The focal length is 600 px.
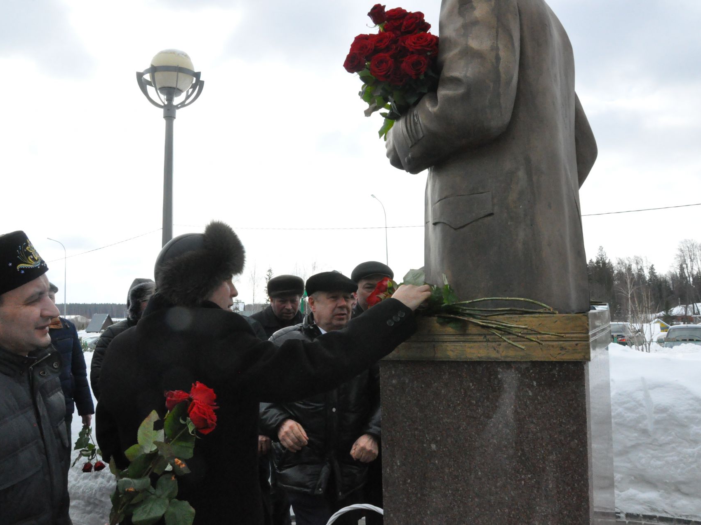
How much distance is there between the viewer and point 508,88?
2.25 metres

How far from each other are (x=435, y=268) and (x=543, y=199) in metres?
0.51

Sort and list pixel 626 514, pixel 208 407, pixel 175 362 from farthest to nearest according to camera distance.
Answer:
pixel 626 514
pixel 175 362
pixel 208 407

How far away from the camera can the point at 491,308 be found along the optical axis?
2.25 m

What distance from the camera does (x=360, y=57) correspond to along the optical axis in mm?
2293

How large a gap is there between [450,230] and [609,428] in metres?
1.23

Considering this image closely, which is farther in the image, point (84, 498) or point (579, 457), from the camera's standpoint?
point (84, 498)

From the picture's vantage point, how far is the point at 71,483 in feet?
18.1

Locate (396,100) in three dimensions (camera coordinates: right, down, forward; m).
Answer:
(0.19, -0.65, 2.38)

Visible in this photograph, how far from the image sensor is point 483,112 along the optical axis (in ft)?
7.31

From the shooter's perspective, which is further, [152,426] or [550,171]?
[550,171]

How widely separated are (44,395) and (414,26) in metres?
1.87

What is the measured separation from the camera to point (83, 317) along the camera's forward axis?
2359 inches

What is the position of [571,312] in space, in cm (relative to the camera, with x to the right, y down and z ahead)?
(86, 20, 233)

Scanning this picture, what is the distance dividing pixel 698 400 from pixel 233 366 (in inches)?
211

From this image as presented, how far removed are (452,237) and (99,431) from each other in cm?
158

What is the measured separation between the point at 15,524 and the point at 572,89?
2.76 metres

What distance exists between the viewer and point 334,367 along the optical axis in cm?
197

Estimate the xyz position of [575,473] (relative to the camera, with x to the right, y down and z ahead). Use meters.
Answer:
(0.77, 0.72, 2.03)

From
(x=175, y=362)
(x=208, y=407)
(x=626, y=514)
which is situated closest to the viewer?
(x=208, y=407)

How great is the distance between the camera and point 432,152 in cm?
237

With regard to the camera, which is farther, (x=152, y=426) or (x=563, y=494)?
(x=563, y=494)

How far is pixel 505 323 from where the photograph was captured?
2137mm
